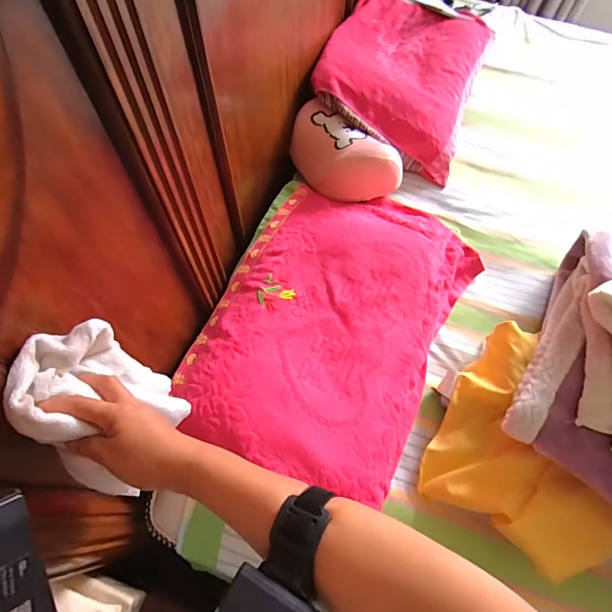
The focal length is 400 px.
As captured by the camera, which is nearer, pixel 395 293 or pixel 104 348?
pixel 104 348

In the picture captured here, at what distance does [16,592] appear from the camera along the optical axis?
0.187m

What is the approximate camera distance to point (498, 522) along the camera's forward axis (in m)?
0.548

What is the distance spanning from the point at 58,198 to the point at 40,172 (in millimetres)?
28

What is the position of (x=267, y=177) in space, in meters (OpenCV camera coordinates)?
(-0.083, -0.281, 0.875)

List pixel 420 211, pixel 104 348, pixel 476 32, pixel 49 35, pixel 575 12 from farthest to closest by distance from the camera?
pixel 575 12 → pixel 476 32 → pixel 420 211 → pixel 104 348 → pixel 49 35

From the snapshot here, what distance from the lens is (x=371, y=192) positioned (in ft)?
2.853

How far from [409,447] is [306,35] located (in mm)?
836

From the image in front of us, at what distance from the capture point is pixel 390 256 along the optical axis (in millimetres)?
782

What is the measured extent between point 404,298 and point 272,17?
0.534m

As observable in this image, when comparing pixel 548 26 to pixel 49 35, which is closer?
pixel 49 35

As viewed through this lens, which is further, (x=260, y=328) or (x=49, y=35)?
(x=260, y=328)

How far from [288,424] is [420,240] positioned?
0.463m

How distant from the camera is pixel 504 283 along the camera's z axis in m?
0.845

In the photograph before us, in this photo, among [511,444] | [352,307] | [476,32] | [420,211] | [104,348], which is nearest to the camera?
[104,348]

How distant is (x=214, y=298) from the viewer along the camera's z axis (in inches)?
29.27

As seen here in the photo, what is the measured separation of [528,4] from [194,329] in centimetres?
203.9

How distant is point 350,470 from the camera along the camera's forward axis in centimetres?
59.0

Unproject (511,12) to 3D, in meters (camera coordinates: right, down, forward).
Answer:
(0.668, -0.956, 1.293)

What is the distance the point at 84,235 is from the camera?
395mm

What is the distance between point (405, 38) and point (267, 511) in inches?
46.85

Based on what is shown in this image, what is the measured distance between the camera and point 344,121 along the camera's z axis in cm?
89.1

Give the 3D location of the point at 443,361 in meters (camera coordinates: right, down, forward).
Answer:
(0.259, 0.105, 0.748)
